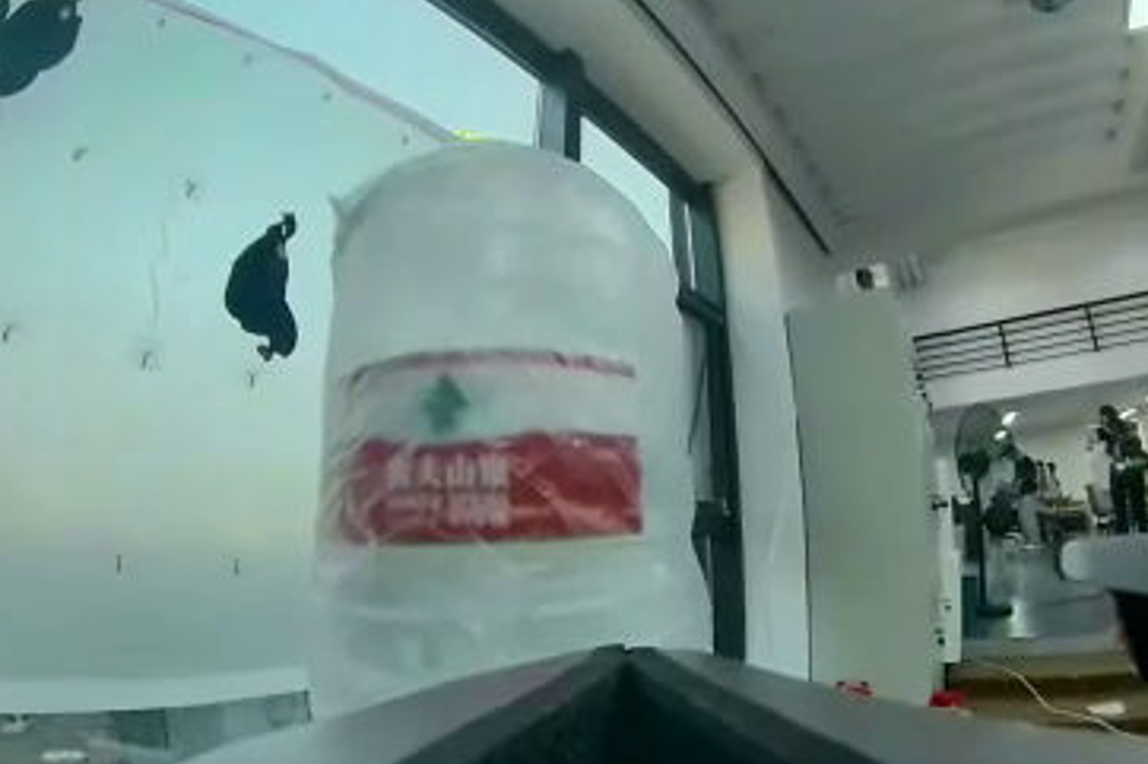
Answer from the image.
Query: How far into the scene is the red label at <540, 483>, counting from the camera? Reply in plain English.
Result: Along the camera's viewing axis, the red label at <540, 483> is 24.0 cm out.
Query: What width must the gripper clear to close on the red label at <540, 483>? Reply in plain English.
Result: The red label at <540, 483> has a width of 5.1 cm.
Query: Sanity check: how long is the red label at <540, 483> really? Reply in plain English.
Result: The true length of the red label at <540, 483>, not its pixel size, is 16.6 cm.
